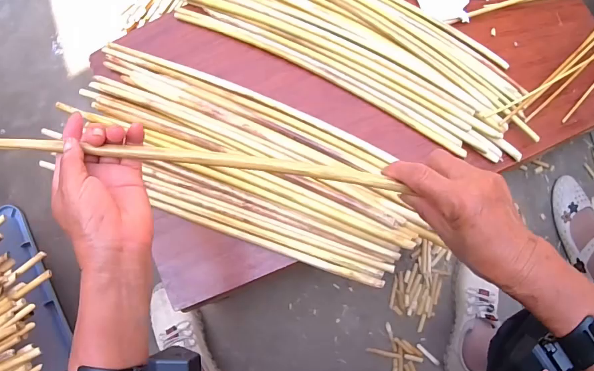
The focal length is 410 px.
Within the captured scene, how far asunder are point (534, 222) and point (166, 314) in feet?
2.406

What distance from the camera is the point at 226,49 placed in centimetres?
59.1

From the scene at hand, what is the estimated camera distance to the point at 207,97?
56.3cm

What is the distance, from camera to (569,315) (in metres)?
0.264

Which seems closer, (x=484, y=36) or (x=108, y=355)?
(x=108, y=355)

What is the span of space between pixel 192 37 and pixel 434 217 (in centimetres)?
46.0

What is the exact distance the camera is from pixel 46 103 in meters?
0.822

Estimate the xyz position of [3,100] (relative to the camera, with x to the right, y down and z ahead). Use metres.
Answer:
(-0.728, -0.251, 0.844)

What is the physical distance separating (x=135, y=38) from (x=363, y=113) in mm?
378

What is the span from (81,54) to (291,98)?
577mm

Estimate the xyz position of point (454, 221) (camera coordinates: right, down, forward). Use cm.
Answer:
(11.8, 2.3, 29.1)

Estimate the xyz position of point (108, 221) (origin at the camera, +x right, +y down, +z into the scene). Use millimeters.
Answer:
(-129, 22, 261)

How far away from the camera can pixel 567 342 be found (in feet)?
0.898

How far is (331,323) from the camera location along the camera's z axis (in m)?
0.692

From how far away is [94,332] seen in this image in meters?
0.245

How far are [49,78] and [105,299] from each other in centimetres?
81.2

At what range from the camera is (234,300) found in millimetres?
702

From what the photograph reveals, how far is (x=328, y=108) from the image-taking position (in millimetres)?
571

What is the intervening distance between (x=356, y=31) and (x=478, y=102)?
200mm
